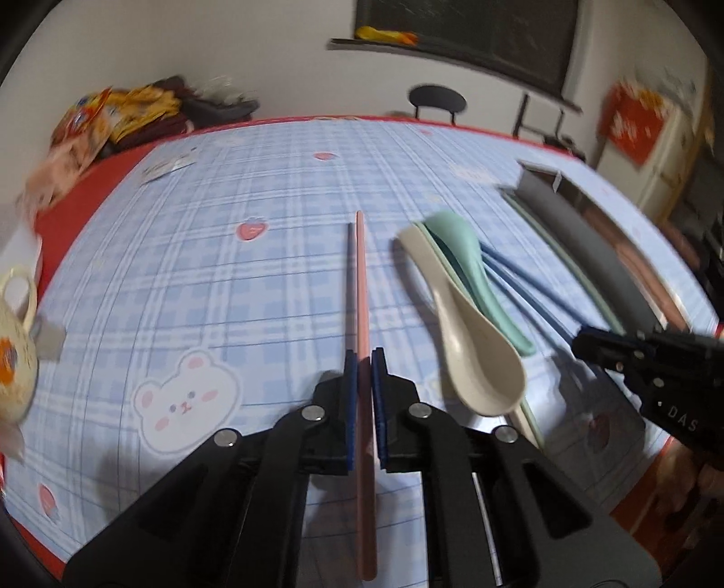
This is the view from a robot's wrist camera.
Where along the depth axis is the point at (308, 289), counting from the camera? Around 170 millimeters.
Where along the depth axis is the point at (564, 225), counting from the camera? Around 232 millimeters.
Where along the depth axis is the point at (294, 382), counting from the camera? Around 130 millimeters.
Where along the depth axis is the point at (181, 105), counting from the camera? Around 591 millimeters.
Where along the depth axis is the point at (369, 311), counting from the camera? Around 163 millimeters.
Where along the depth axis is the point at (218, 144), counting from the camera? Around 341 millimeters.
